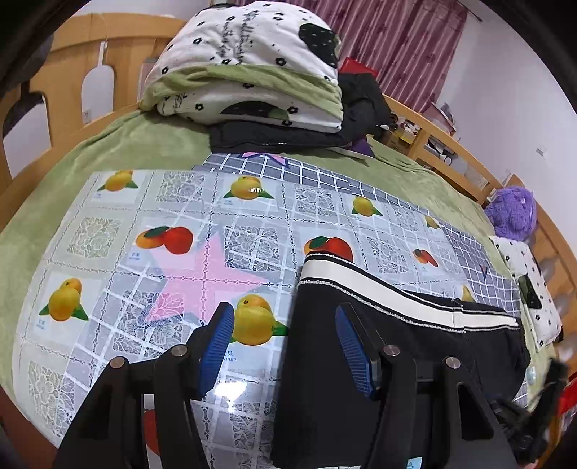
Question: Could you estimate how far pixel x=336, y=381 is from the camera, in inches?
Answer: 7.8 inches.

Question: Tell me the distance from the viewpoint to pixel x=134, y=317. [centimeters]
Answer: 19.3 centimeters.

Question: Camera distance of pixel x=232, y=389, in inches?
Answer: 7.1 inches.

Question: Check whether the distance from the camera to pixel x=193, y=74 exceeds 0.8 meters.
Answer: No.

